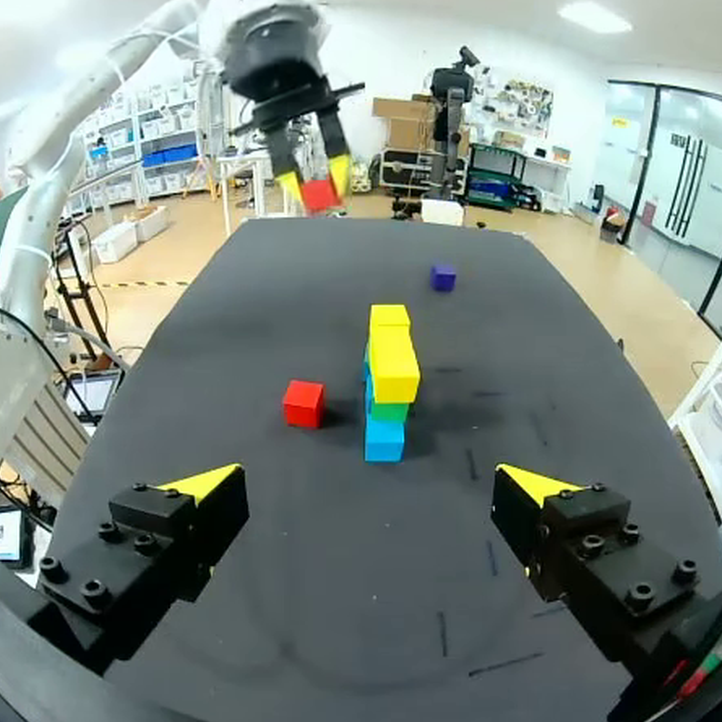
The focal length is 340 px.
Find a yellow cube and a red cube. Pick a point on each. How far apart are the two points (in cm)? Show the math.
Yellow cube: at (395, 362), depth ≈ 25.1 cm
Red cube: at (304, 398), depth ≈ 29.6 cm
Gap across the image ≈ 8.5 cm
Depth gap = 29.6 - 25.1 = 4.5 cm
Total distance = √(gap across the image² + depth gap²) = √(8.5² + 4.5²) = 9.6 cm
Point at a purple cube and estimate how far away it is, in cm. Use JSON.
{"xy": [445, 273], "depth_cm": 50.5}
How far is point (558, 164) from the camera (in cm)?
390.9
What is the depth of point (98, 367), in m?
1.26
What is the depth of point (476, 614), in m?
0.18
